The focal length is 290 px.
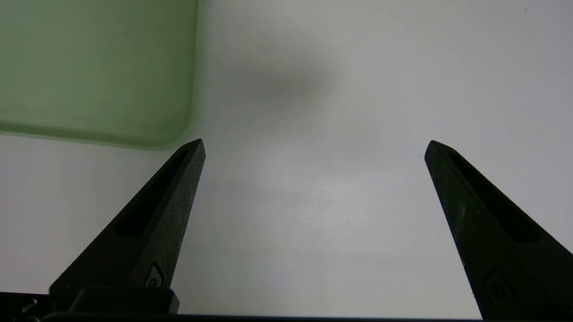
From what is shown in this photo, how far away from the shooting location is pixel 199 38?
0.711ft

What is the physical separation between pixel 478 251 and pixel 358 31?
0.190 m

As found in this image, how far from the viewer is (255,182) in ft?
0.800

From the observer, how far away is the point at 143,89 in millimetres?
221

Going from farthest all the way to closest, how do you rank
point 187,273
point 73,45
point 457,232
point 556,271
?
point 187,273
point 73,45
point 457,232
point 556,271

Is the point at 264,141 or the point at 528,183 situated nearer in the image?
the point at 264,141

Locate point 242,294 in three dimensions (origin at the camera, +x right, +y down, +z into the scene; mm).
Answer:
(-43, 121, 265)

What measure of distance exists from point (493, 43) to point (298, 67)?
0.160 meters

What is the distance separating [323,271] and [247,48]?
20.2 cm

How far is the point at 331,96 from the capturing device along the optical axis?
0.233 m

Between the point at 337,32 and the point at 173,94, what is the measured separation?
0.136 metres

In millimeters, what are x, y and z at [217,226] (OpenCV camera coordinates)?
(-62, 55, 250)

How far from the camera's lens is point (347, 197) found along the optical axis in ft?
0.825

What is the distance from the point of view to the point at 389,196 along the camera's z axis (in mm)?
254

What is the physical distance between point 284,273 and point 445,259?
150 millimetres

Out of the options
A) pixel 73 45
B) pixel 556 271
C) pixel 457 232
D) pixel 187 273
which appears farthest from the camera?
pixel 187 273

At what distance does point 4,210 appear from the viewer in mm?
234

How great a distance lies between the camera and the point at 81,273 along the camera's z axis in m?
0.063

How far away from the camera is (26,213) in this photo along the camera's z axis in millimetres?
236

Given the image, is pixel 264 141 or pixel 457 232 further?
pixel 264 141

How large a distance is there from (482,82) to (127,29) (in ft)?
0.927

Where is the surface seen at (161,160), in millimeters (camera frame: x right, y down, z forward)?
(-103, -2, 234)

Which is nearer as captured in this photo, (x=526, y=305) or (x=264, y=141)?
(x=526, y=305)
